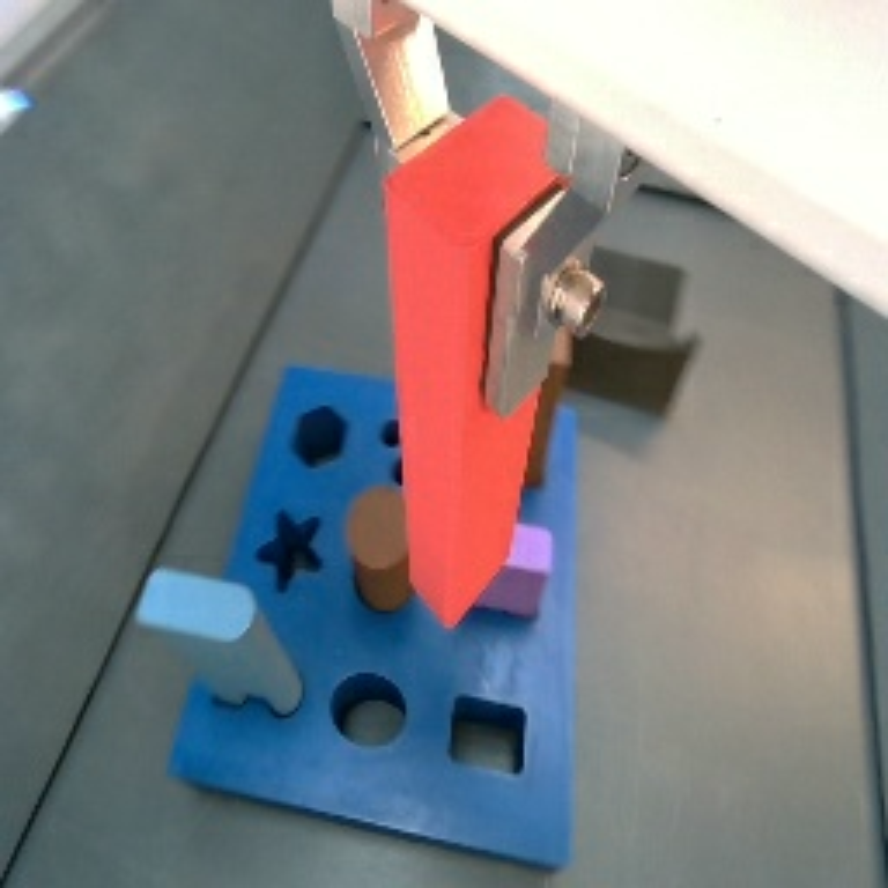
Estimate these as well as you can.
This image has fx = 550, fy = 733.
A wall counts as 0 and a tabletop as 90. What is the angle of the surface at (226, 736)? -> roughly 89 deg
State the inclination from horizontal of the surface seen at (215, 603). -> roughly 1 deg
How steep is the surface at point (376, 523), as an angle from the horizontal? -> roughly 2 deg
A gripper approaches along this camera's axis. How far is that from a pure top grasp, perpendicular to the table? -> roughly 34 deg
